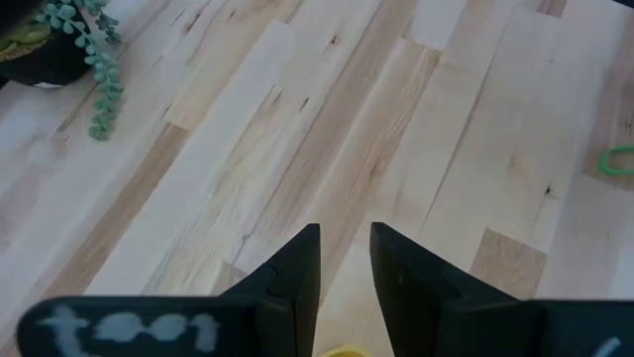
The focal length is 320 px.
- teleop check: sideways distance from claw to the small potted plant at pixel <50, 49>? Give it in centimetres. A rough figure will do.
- left by 25 centimetres
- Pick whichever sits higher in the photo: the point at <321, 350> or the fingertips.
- the fingertips
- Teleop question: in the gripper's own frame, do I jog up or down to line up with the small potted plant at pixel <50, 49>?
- up
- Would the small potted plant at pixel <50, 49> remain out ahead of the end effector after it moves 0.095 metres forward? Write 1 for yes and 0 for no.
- 1
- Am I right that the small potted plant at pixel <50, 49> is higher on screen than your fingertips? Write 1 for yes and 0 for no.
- 1
